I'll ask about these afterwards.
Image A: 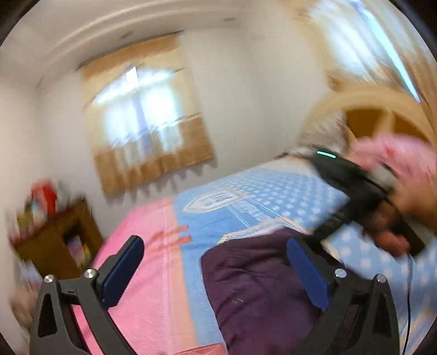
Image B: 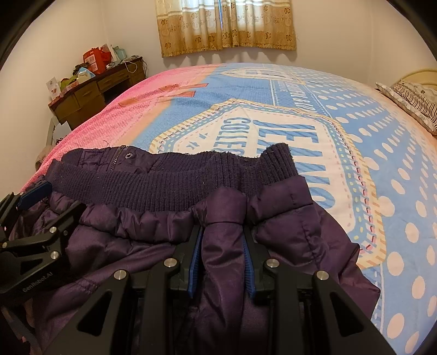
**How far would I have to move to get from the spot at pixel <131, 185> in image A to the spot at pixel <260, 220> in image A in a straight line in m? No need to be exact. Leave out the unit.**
1.7

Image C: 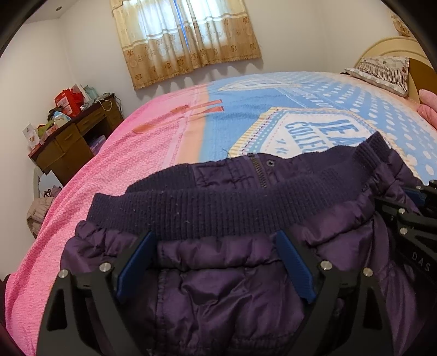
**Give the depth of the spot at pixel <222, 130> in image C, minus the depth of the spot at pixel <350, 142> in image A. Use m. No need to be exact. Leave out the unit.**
-0.8

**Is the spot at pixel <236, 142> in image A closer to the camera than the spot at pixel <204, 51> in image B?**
nope

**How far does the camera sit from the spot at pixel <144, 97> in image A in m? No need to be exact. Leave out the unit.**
1.8

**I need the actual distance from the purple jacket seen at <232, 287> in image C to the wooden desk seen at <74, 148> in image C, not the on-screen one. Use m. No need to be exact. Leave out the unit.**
1.5

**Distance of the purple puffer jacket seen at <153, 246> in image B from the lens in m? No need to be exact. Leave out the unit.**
0.1

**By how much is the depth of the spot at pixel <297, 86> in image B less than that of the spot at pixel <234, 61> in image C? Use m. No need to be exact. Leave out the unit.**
1.0

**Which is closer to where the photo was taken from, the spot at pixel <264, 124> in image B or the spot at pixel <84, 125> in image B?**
spot at pixel <264, 124> in image B

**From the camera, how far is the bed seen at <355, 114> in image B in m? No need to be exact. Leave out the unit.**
0.3

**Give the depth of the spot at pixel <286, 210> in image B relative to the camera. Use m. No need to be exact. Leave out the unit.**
0.1

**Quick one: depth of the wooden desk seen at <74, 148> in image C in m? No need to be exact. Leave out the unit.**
1.0

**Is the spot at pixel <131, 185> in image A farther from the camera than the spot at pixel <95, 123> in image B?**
yep

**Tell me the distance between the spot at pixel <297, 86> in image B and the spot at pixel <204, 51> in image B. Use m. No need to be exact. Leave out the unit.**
1.5

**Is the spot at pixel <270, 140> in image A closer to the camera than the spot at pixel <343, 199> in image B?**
nope

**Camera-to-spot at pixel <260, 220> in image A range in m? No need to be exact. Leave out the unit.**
0.6

